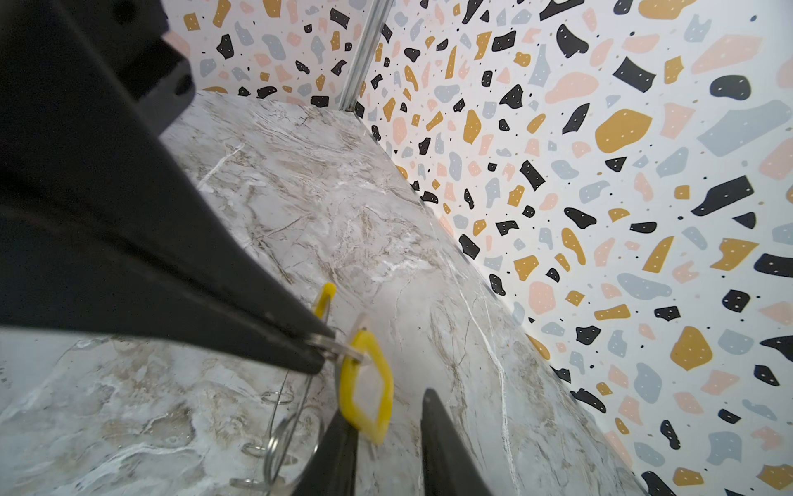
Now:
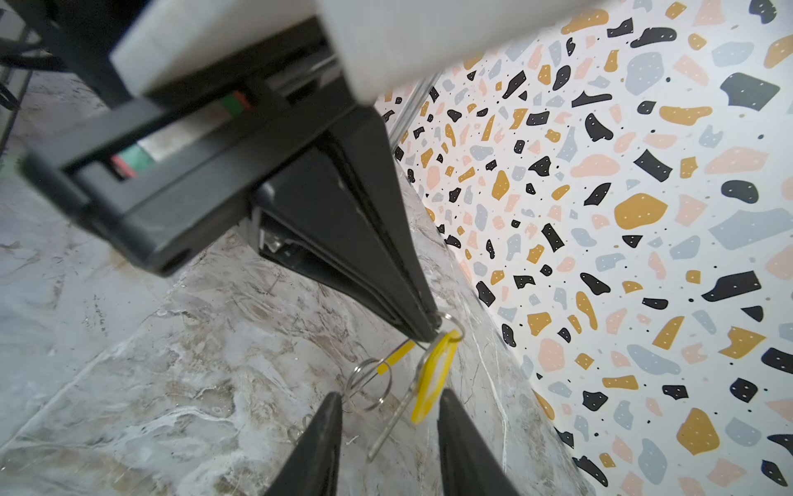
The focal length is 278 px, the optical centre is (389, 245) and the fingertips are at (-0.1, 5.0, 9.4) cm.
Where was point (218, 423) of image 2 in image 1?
[176, 455]
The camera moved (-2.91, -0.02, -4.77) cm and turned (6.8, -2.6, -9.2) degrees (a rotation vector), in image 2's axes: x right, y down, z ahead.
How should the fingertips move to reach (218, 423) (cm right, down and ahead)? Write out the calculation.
In image 1: (176, 455)
Lens distortion: small
With the camera's turn undone = (176, 455) rotated by (-6.8, 2.6, 9.2) degrees = (142, 463)
Disparity in x = 142 - 218 = -76 px
Pixels from centre = 142 - 389 = -247 px
Depth = (focal length × move right - pixels from centre × move ahead) / disparity = (278 × (-2.91) - (-247) × (-4.77)) / (-76) = (-808.98 - 1178.19) / (-76) = -1987.17 / (-76) = 26.1 cm
Right of the camera ≈ -16.0 cm
Down from the camera ≈ 15.7 cm
From the fingertips = (right, down, depth) - fingertips = (-16.0, 15.7, 26.1) - (-0.1, 5.0, 9.4) = (-15.9, 10.7, 16.7) cm
Between the fingers? no
